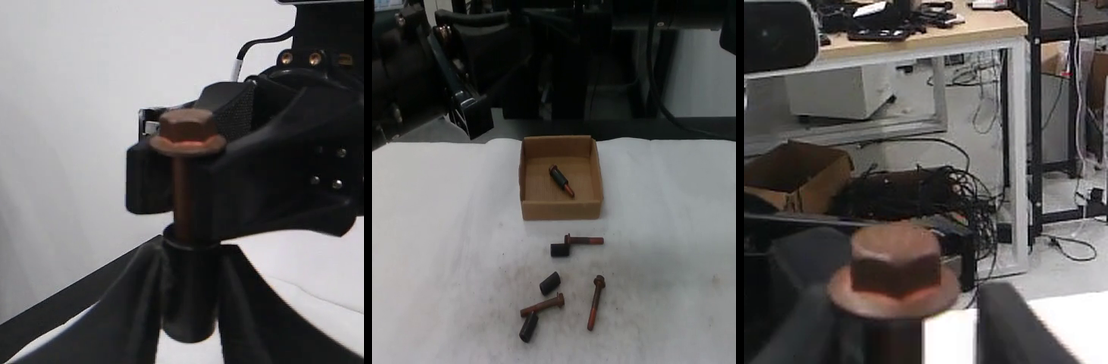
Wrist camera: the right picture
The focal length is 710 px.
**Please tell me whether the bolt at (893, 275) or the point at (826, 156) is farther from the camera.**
Between the bolt at (893, 275) and the point at (826, 156), the one lying at greater depth is the point at (826, 156).

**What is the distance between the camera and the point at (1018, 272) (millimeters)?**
Measured from the camera, the point at (1018, 272) is 2114 mm away.

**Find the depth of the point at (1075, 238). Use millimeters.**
The point at (1075, 238) appears at a camera distance of 2267 mm.

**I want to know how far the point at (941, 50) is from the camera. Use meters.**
In this image, the depth of the point at (941, 50) is roughly 1.765 m.

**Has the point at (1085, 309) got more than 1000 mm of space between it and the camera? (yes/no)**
No

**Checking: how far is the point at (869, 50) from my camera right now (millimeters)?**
The point at (869, 50) is at a depth of 1733 mm.

